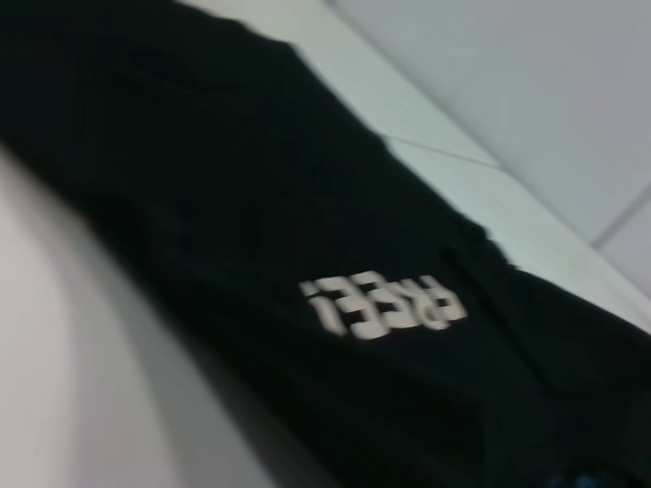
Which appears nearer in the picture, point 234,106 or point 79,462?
point 79,462

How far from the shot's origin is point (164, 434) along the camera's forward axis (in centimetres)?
24.2

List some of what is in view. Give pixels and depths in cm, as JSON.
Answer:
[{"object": "shirt", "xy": [254, 234], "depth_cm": 38.9}]

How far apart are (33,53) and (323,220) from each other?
224 millimetres

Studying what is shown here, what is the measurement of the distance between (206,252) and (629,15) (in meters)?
0.94

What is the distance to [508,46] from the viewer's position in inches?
44.62

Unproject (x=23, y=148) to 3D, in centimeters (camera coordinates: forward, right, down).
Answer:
(32.6, -15.4, -5.2)

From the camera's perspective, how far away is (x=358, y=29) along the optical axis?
1.25 metres

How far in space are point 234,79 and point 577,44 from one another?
71.4 cm

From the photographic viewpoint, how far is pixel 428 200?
641mm

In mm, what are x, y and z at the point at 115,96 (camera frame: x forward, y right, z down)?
(427, -139, -104)

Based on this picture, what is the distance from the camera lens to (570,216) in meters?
1.00

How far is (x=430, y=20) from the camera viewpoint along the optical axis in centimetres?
124.3

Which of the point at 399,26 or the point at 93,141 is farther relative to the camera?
the point at 399,26

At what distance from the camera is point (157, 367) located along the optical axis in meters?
0.27

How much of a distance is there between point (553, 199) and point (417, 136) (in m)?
0.32

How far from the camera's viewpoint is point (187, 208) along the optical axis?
0.37 meters

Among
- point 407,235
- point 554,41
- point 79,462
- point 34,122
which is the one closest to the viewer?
point 79,462
